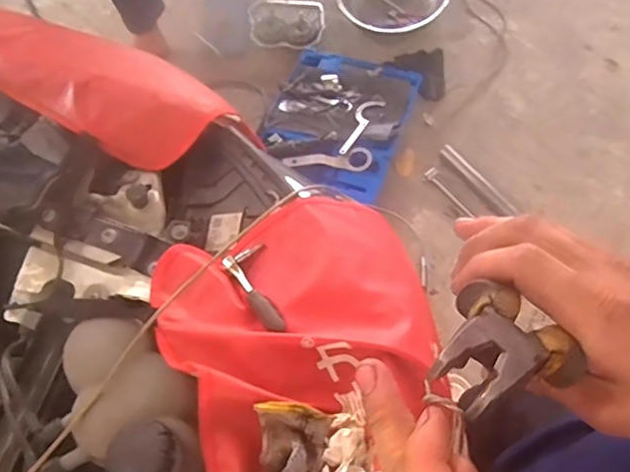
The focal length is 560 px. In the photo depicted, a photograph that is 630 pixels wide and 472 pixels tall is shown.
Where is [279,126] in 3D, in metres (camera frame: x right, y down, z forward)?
(-0.111, -0.332, 1.764)

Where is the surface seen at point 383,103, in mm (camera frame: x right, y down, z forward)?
(216, -413, 1821)

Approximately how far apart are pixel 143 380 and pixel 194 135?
1.111ft

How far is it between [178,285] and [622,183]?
1.509m

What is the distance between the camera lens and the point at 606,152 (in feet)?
5.746

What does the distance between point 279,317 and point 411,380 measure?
14.8 centimetres

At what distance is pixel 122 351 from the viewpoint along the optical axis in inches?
22.86

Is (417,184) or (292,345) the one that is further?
(417,184)

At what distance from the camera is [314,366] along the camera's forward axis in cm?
55.6

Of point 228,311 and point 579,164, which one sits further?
point 579,164

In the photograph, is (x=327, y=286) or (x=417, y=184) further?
(x=417, y=184)

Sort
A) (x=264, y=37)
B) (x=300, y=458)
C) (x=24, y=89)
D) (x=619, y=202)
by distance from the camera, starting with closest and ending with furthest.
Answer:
(x=300, y=458), (x=24, y=89), (x=619, y=202), (x=264, y=37)

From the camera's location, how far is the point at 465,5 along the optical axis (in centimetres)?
203.5

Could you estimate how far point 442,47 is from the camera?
193.6 cm

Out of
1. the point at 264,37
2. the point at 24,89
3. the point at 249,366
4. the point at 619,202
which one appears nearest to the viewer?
the point at 249,366

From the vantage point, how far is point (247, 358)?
0.546 metres

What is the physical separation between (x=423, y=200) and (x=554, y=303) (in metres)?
1.451

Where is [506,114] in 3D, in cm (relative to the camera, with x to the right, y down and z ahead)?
(61.5, -38.6, 185.3)

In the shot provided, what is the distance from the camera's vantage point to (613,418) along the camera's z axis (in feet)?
0.796

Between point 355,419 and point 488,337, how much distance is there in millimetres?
318

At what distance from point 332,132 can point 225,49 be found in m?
0.533

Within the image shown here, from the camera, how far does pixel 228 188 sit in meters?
0.739

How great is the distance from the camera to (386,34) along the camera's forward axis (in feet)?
6.341
